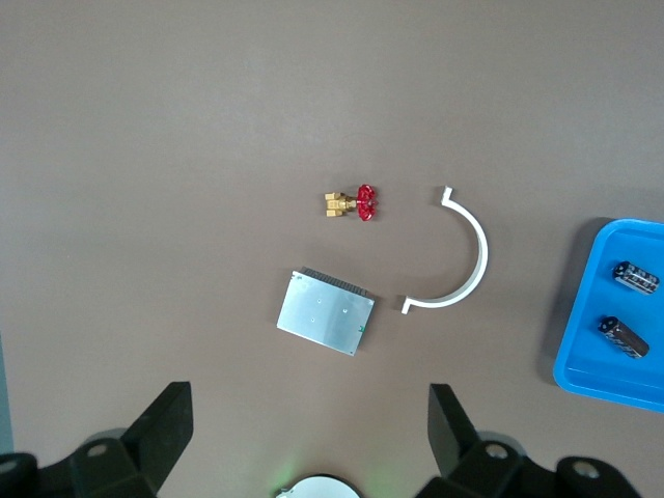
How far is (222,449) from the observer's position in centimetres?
74.3

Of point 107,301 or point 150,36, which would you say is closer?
point 150,36

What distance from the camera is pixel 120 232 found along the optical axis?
680mm

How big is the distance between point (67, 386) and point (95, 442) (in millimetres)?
828

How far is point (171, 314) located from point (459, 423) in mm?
665

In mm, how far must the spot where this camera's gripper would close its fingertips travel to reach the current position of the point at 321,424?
585

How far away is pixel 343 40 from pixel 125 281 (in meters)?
0.533

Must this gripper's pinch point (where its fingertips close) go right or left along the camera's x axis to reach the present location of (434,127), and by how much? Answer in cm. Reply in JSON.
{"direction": "right", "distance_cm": 15.0}

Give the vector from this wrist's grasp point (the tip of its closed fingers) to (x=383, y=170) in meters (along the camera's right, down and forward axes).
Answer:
(0.081, -0.184, 0.426)

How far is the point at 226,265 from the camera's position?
66.2 cm

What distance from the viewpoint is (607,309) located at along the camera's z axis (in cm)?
57.9

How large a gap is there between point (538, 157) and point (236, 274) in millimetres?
489

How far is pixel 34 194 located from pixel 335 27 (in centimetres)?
57.8

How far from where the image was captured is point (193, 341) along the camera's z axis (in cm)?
70.3

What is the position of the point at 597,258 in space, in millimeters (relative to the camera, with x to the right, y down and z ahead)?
(353, 7, 538)

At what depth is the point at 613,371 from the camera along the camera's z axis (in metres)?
0.597

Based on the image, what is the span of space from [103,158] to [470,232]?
597 mm

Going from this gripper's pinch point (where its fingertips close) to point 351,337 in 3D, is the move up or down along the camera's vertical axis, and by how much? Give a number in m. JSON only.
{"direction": "down", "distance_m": 0.066}

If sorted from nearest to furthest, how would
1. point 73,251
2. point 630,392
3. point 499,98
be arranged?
1. point 499,98
2. point 630,392
3. point 73,251

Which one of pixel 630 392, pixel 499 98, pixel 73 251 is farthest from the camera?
pixel 73 251

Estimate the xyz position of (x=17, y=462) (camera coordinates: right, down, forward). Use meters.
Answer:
(-0.078, 0.051, 0.098)

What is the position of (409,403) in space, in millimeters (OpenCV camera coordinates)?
(122, 248, 664)

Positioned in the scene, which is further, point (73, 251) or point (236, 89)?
point (73, 251)

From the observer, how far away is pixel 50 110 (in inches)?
25.65

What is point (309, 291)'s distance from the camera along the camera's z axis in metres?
0.610

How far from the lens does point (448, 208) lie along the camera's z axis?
58.7 cm
